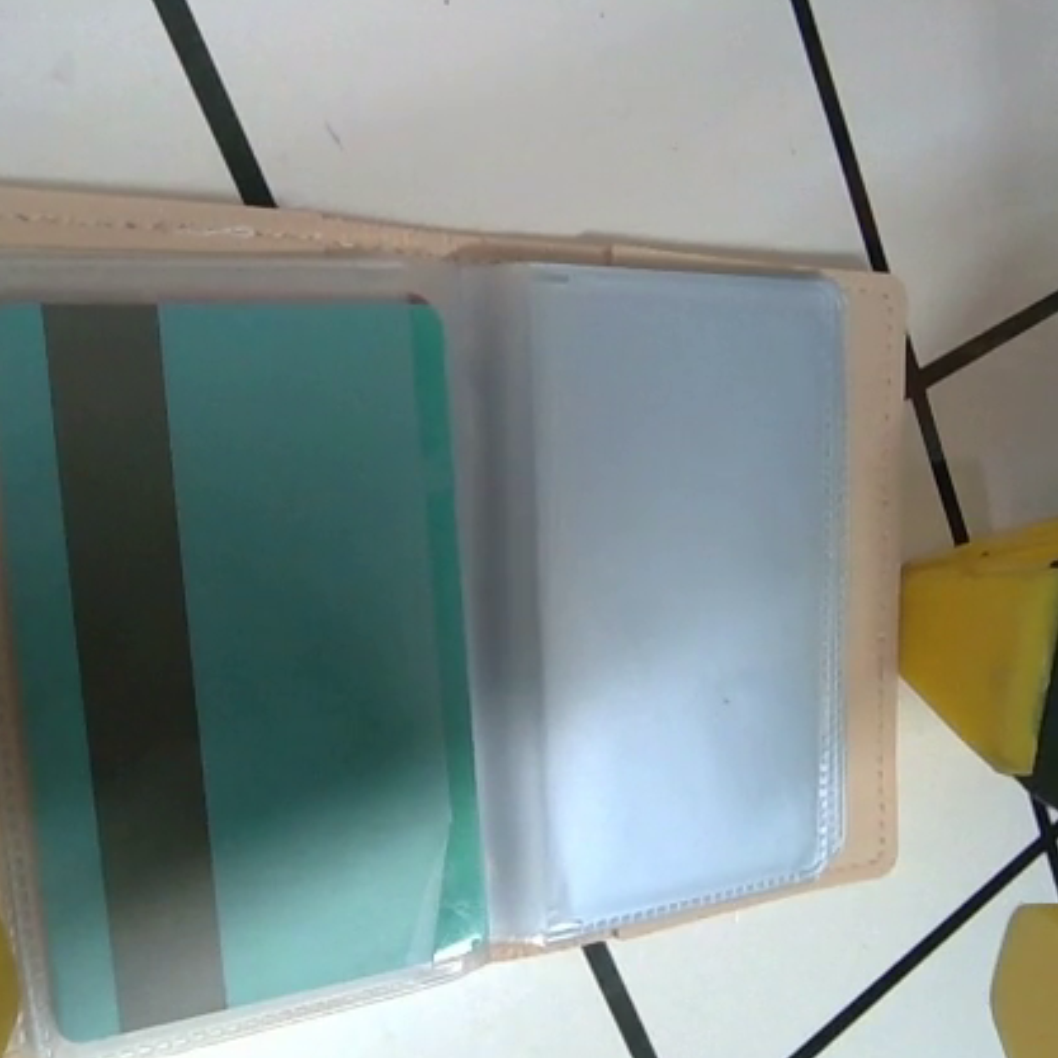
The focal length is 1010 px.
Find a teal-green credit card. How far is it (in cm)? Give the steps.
Location: (227, 475)
Edge pixels: (209, 306), (261, 1002)
Size in pixels = sqrt((261 - 209)^2 + (1002 - 306)^2) = 698 px
Actual size: about 8.8 cm
Distance = focal length * actual size / size in pixels = 1010 * 8.8 / 698 = 12.7 cm
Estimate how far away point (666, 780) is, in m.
0.15
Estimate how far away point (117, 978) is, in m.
0.12
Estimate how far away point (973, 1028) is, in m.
0.20
